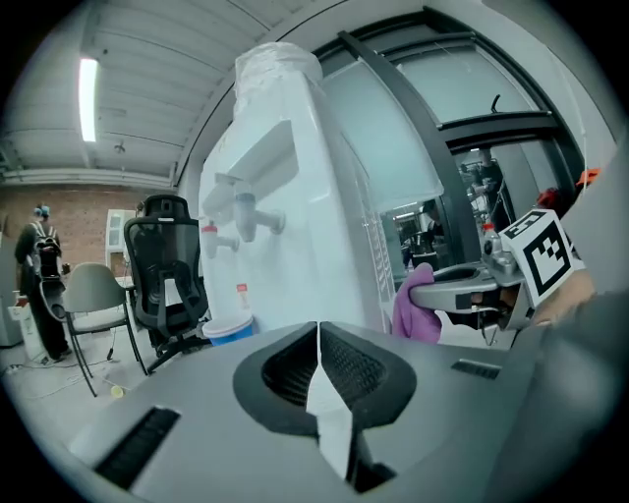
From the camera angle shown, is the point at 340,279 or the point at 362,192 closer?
the point at 340,279

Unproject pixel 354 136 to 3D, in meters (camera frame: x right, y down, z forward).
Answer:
(0.227, -0.687, 0.739)

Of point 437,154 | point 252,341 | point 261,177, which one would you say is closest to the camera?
point 252,341

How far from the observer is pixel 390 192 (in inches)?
26.41

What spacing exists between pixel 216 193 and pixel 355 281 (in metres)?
0.249

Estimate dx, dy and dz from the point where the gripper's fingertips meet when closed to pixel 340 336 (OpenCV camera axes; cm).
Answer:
(0.7, -0.1, -2.8)

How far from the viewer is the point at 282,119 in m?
0.120

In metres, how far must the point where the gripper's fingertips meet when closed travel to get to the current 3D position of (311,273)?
0.055

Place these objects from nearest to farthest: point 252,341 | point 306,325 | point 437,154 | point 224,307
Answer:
point 252,341 < point 306,325 < point 224,307 < point 437,154

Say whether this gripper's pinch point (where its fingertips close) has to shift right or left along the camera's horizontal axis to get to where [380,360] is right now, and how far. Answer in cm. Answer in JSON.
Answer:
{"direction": "right", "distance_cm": 2.0}

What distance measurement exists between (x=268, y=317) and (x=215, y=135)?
2.663 m

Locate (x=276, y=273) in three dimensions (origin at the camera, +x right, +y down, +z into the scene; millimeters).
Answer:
(-49, 28, 181)

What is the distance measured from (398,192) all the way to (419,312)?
2.228ft

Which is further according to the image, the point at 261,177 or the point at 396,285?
the point at 396,285

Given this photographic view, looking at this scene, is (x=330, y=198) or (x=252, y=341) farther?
(x=330, y=198)

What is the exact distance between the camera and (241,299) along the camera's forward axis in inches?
8.96

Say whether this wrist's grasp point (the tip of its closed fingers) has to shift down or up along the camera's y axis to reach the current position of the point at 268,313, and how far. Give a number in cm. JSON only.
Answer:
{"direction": "down", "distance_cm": 3.4}

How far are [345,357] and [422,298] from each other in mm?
136

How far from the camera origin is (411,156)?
0.588 metres

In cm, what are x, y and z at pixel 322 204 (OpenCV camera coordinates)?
(0.5, -3.4, 10.7)

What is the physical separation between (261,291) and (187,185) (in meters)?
2.708

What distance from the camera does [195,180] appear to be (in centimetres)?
185.1

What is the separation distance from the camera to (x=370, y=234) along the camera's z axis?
175 millimetres

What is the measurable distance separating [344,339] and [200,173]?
116.89 inches

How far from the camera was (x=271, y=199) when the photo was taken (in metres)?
0.179

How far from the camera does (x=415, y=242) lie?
0.491 meters

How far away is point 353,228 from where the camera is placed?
0.116 meters
